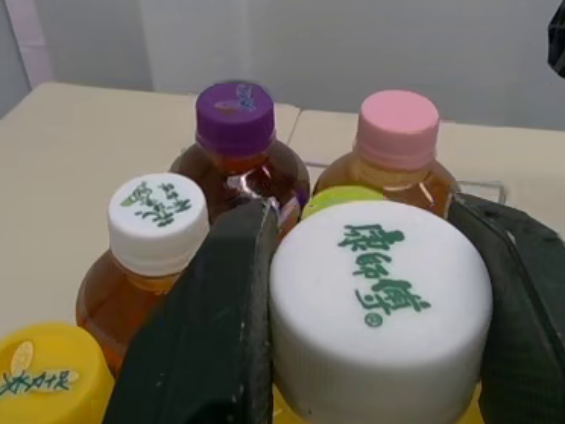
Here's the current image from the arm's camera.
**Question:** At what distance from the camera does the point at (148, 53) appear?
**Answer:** In camera coordinates, the point at (148, 53) has a depth of 0.890 m.

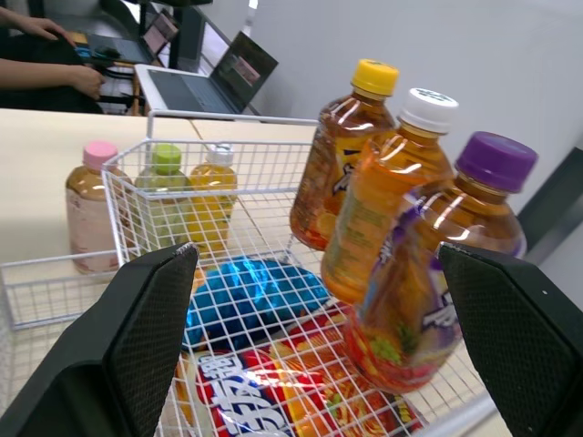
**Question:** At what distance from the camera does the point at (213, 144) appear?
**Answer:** In camera coordinates, the point at (213, 144) has a depth of 0.394 m.

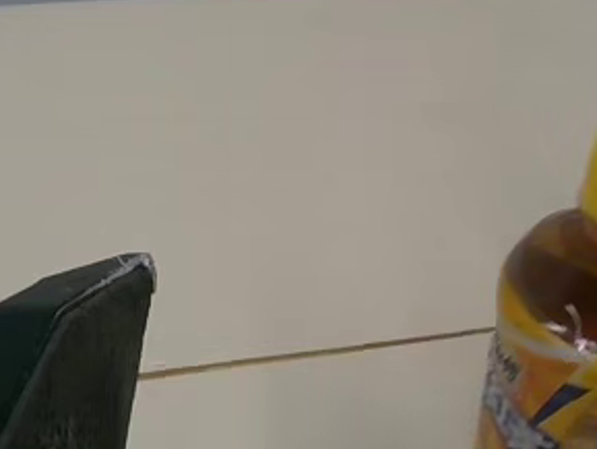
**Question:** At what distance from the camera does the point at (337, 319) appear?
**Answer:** In camera coordinates, the point at (337, 319) has a depth of 0.324 m.

